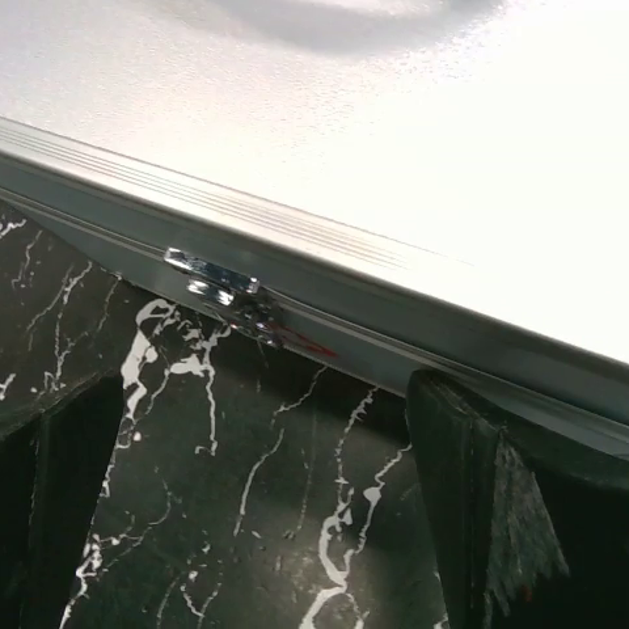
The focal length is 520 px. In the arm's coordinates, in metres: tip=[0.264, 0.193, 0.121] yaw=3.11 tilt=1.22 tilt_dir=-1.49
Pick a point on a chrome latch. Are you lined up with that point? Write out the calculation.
Chrome latch: at (233, 295)
Spot straight below the gripper: (329, 422)
Error right in the picture ≈ -0.002 m
Error up in the picture ≈ 0.018 m
Picture right, in the arm's axes = (cos(yaw), sin(yaw)) = (cos(3.11), sin(3.11)) = (-1.000, 0.032)
Picture up, in the arm's axes = (-sin(yaw), cos(yaw)) = (-0.032, -1.000)
Move = error right × picture right + error up × picture up = -0.002 × (-1.000, 0.032) + 0.018 × (-0.032, -1.000) = (0.001, -0.018) m
Goal = tip + move = (0.264, 0.193) + (0.001, -0.018) = (0.265, 0.175) m
Distance to move = √(0.001² + (-0.018)²) = 0.018 m
Lined up (within 0.02 m)? 0.018 < 0.02, so yes
